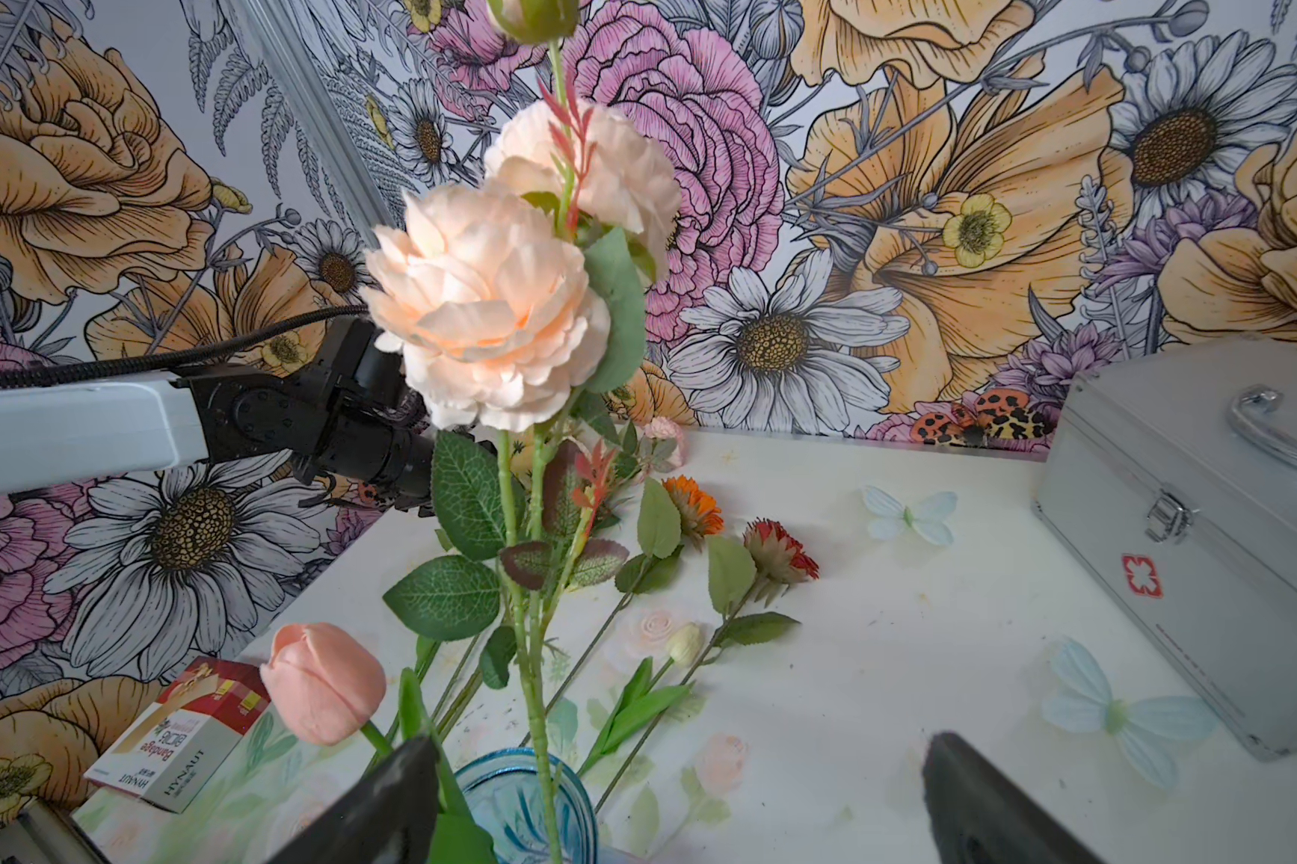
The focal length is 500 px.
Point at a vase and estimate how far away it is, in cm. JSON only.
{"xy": [496, 779], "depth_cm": 24.5}
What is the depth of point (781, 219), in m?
0.587
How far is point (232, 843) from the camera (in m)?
0.462
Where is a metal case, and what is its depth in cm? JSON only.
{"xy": [1224, 493], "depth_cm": 34.0}
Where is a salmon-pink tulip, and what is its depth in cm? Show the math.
Location: (322, 677)
Edges: (275, 636), (363, 724)
Span in the image = √((363 − 275)² + (724 − 636)²) = 124 px
Actual span ≈ 4.5 cm
Depth = focal length × actual span ÷ span in the image = 500 × 4.5 ÷ 124 = 18.1 cm
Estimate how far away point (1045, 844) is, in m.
0.065
